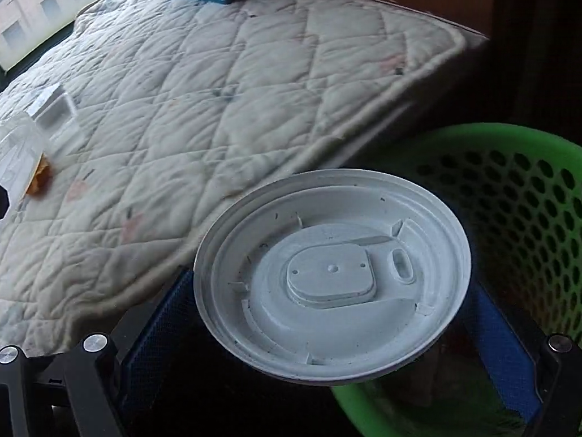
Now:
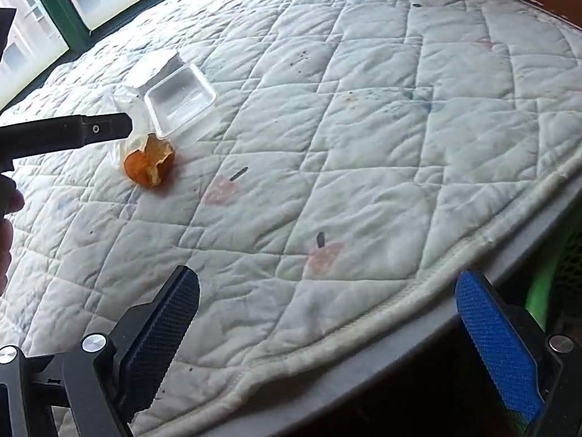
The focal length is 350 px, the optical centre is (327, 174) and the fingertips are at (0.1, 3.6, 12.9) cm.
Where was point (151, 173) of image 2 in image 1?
[33, 183]
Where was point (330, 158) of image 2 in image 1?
[149, 152]
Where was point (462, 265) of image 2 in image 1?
[224, 220]
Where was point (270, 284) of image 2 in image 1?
[97, 252]
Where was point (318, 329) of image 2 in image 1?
[121, 281]
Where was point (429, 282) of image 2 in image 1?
[197, 237]
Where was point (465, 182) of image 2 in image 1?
[242, 155]
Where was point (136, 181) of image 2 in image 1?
[26, 192]
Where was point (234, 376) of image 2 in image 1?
[66, 321]
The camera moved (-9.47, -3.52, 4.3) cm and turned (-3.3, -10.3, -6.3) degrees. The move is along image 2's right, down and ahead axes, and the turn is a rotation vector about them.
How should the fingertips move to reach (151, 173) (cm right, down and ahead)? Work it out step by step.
Match in image 1: (33, 183)
Lens distortion: too large to triangulate
Depth ≈ 24.1 cm
Right of the camera ≈ -13.3 cm
Down from the camera ≈ -0.1 cm
From the fingertips = (right, down, depth) - fingertips = (-13.3, -0.1, 24.1) - (0.1, 3.6, 12.9) = (-13.4, -3.7, 11.2) cm
Between the fingers? no
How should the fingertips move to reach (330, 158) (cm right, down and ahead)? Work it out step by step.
Match in image 1: (149, 152)
Lens distortion: too large to triangulate
Depth ≈ 23.0 cm
Right of the camera = (x - centre x) · depth / focal length = (330 - 327) · 23.0 / 350 = 0.2 cm
Down from the camera = (y - centre y) · depth / focal length = (158 - 174) · 23.0 / 350 = -1.1 cm
From the fingertips = (right, down, depth) - fingertips = (0.2, -1.1, 23.0) - (0.1, 3.6, 12.9) = (0.1, -4.7, 10.1) cm
Between the fingers? no
